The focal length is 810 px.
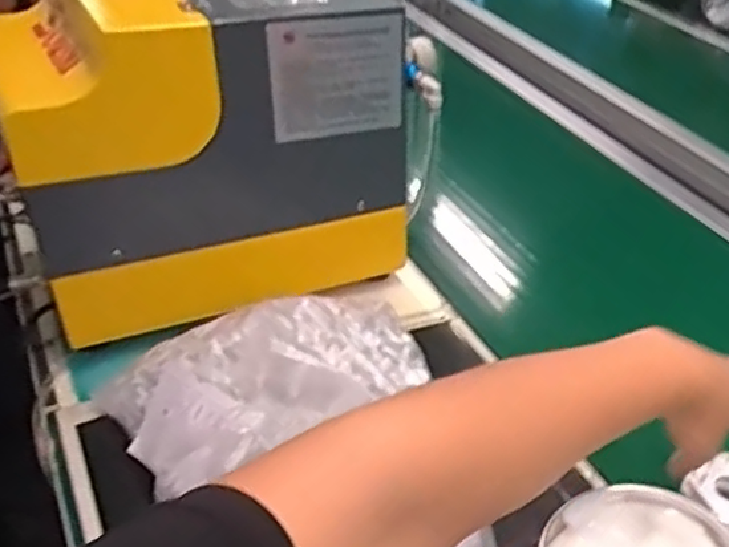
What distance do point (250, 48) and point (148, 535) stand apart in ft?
1.612

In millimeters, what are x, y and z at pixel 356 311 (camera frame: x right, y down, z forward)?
(-6, 35, 739)

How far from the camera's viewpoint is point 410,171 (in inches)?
32.12

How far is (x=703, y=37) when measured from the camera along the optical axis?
1.910 meters

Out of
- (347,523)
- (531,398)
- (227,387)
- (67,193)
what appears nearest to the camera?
(347,523)

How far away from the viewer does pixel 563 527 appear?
50.3 centimetres

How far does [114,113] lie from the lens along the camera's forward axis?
2.267 feet

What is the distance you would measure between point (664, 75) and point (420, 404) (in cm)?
199.8

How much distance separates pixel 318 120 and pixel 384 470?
47.5 centimetres

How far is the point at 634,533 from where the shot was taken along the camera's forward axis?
50.3cm

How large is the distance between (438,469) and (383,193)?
19.36 inches

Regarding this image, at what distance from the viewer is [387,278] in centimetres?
87.9

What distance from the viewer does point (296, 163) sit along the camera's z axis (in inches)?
30.34

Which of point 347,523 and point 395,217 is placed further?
point 395,217

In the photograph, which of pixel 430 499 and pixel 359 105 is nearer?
pixel 430 499

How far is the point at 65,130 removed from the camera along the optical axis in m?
0.690

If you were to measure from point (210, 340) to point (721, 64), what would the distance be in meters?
1.781

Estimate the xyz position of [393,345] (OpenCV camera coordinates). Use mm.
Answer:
(26, 64, 716)

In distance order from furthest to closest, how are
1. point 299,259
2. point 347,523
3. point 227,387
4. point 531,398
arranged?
point 299,259
point 227,387
point 531,398
point 347,523

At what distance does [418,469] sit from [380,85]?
0.489 metres

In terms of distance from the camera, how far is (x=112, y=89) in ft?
2.235

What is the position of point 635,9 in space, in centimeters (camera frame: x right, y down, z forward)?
(67.5, -65.6, 202.7)

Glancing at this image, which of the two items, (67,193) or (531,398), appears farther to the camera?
(67,193)
